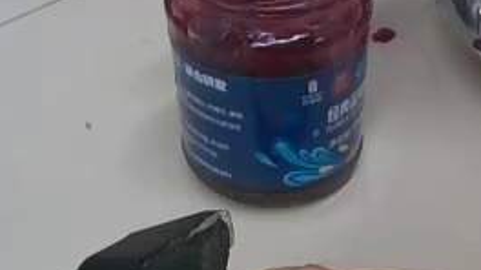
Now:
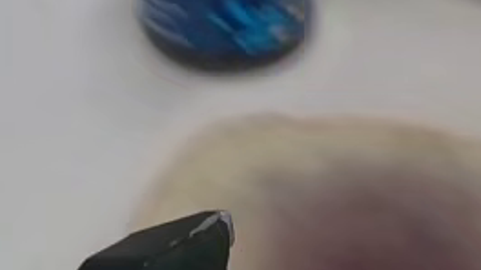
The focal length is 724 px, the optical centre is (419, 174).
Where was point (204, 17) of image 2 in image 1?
[249, 154]
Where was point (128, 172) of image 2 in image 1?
out of view
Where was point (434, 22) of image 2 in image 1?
out of view
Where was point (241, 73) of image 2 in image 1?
[283, 208]
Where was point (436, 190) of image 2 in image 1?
out of view
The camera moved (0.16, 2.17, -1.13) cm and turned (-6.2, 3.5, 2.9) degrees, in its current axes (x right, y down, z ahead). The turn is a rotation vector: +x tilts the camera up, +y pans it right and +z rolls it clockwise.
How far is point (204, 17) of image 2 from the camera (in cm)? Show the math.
Same point in image 1: (249, 154)
Lens distortion: small
With the camera's turn undone = (249, 154) rotated by (6.2, -3.5, -2.9) degrees = (197, 84)
Parallax in y = 84 − 17 = 67 px
Pixels from centre = 84 − 174 = -90 px
Depth = (focal length × move down − pixels from centre × move ahead) / parallax = (724 × 2.17 − (-90) × (-1.13)) / 67 = (1571.08 − 101.7) / 67 = 1469.38 / 67 = 21.9 cm
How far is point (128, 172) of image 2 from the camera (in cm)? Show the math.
Same point in image 1: out of view, so can't triangulate
Depth by eye ≈ 19.9 cm
